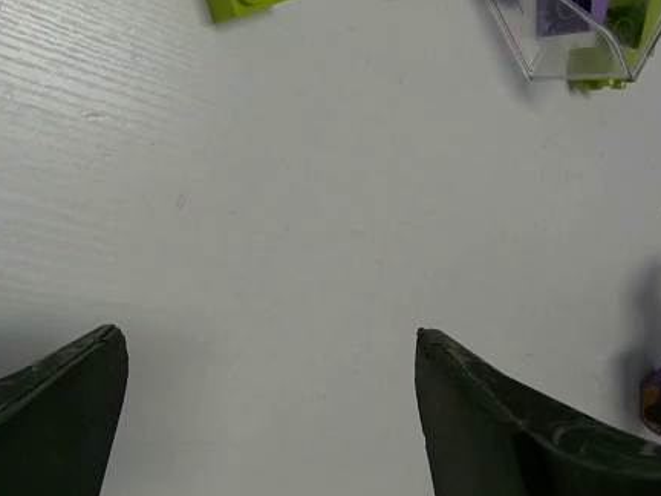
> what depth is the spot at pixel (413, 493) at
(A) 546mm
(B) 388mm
(B)
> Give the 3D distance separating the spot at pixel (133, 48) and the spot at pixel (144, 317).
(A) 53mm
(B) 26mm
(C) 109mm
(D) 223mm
(C)
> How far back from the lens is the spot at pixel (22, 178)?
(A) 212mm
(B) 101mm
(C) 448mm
(A)
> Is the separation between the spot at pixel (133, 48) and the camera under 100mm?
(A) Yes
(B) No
(B)
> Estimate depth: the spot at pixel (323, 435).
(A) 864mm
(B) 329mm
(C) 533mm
(B)
